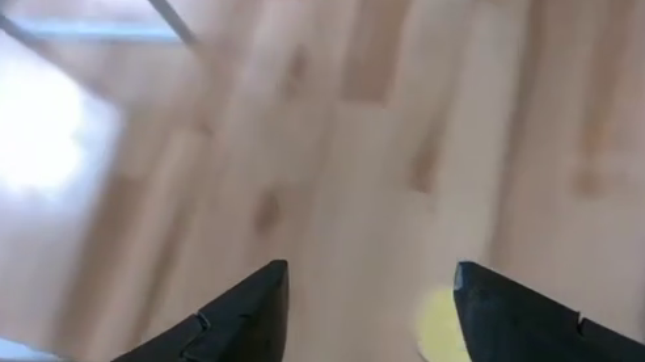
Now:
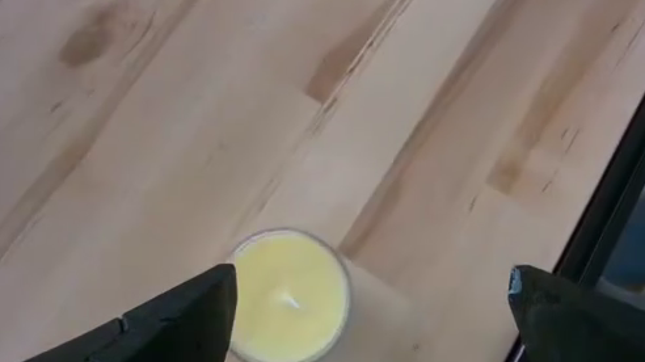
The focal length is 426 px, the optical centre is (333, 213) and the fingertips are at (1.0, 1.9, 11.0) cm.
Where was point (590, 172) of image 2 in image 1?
out of view
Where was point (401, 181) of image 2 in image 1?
[505, 218]
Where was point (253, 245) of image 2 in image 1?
[423, 305]
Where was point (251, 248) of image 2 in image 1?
[424, 305]
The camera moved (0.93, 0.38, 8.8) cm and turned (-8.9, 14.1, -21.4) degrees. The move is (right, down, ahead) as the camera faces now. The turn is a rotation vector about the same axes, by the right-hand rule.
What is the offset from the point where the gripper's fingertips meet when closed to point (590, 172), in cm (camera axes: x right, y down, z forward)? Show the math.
Match in image 1: out of view, so can't triangulate
Estimated depth ~ 22.0 cm
Right of the camera = (x - centre x) * depth / focal length = (590 - 333) * 22.0 / 426 = 13.3 cm
Down from the camera = (y - centre y) * depth / focal length = (172 - 213) * 22.0 / 426 = -2.1 cm
From the fingertips = (right, down, depth) - fingertips = (13.3, -2.1, 22.0) - (1.0, 1.9, 11.0) = (12.3, -4.0, 11.0) cm
Would the fingertips close on that exact spot? no
